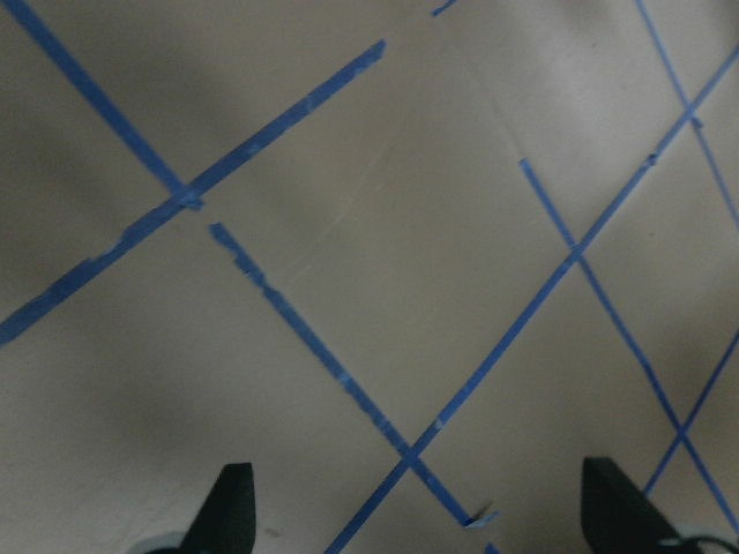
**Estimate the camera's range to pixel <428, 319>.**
0.393 m

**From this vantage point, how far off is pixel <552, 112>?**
0.413 m

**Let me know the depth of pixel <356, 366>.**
0.377 m

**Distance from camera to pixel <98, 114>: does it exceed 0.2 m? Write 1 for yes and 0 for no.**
1

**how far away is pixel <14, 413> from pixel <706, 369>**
0.560 m

